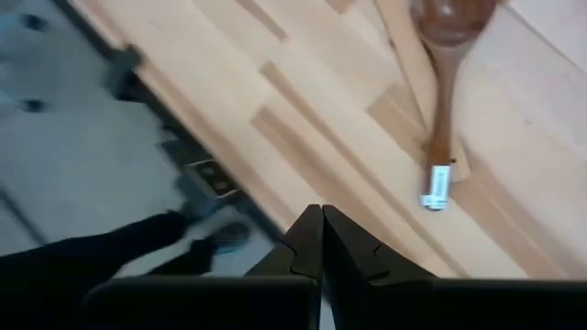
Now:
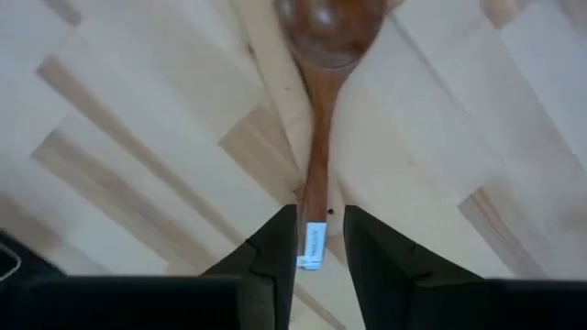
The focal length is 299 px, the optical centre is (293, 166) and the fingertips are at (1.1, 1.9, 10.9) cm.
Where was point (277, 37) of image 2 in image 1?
[411, 32]
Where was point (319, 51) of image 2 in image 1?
[444, 35]
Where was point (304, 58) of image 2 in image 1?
[432, 42]
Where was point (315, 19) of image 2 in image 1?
[441, 13]
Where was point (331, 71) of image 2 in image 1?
[454, 48]
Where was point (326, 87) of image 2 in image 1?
[450, 61]
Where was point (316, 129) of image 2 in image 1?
[439, 94]
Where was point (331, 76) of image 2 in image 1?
[454, 53]
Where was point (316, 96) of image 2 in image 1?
[440, 69]
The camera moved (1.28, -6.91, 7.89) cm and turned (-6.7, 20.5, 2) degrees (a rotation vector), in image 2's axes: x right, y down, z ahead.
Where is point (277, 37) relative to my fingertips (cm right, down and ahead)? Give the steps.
Same point in image 1: (411, 32)
Lens distortion: small
Corrected for the turn = (411, 32) rotated by (6.7, -20.5, -2) degrees = (297, -4)
Disparity in y = -4 − 37 = -41 px
Pixels from centre = -4 − 166 = -170 px
Depth = (focal length × move down − pixels from centre × move ahead) / disparity = (299 × (-6.91) − (-170) × 7.89) / (-41) = (-2066.09 − (-1341.3)) / (-41) = -724.79 / (-41) = 17.7 cm
Right of the camera = (x − centre x) × depth / focal length = (277 − 293) × 17.7 / 299 = -0.9 cm
Down from the camera = (y − centre y) × depth / focal length = (37 − 166) × 17.7 / 299 = -7.6 cm
From the fingertips = (right, down, depth) − fingertips = (-0.9, -7.6, 17.7) − (1.1, 1.9, 10.9) = (-2.0, -9.5, 6.8) cm
Between the fingers? no
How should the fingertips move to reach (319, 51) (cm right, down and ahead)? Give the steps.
Same point in image 1: (444, 35)
Lens distortion: small
Corrected for the turn = (444, 35) rotated by (6.7, -20.5, -2) degrees = (326, 4)
Disparity in y = 4 − 51 = -47 px
Pixels from centre = 4 − 166 = -162 px
Depth = (focal length × move down − pixels from centre × move ahead) / disparity = (299 × (-6.91) − (-162) × 7.89) / (-47) = (-2066.09 − (-1278.18)) / (-47) = -787.91 / (-47) = 16.8 cm
Right of the camera = (x − centre x) × depth / focal length = (319 − 293) × 16.8 / 299 = 1.5 cm
Down from the camera = (y − centre y) × depth / focal length = (51 − 166) × 16.8 / 299 = -6.5 cm
From the fingertips = (right, down, depth) − fingertips = (1.5, -6.5, 16.8) − (1.1, 1.9, 10.9) = (0.4, -8.4, 5.9) cm
Between the fingers? no
